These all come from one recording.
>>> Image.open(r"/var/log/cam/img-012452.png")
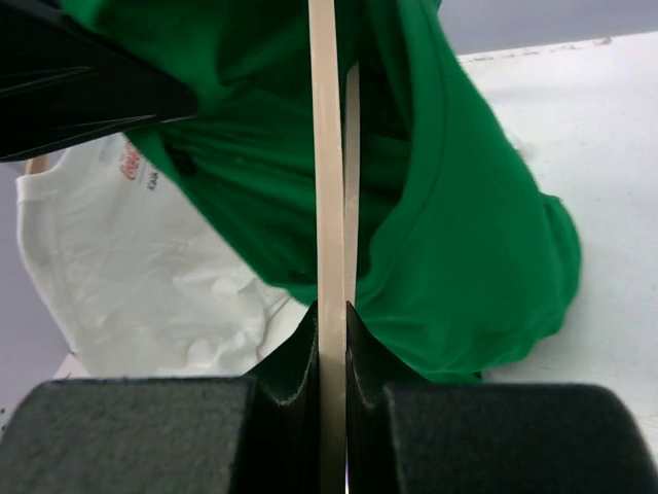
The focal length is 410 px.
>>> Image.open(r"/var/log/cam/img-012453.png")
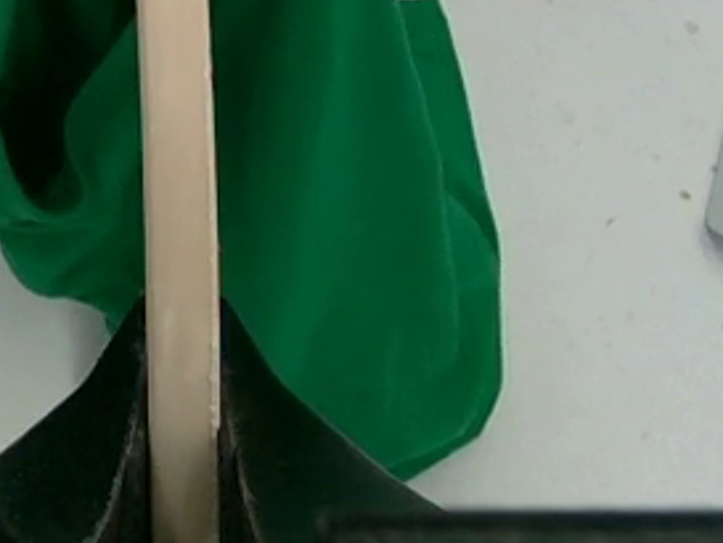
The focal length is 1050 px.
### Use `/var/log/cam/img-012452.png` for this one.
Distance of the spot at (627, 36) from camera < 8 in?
no

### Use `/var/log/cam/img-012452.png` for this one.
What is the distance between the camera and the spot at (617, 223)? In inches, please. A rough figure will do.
Along the camera's viewing axis, the spot at (617, 223) is 15 in out.

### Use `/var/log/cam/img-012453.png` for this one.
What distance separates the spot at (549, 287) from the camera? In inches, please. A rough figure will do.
Relative to the camera, the spot at (549, 287) sits at a depth of 21 in.

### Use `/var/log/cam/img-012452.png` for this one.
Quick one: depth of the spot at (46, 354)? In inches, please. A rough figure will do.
Along the camera's viewing axis, the spot at (46, 354) is 29 in out.

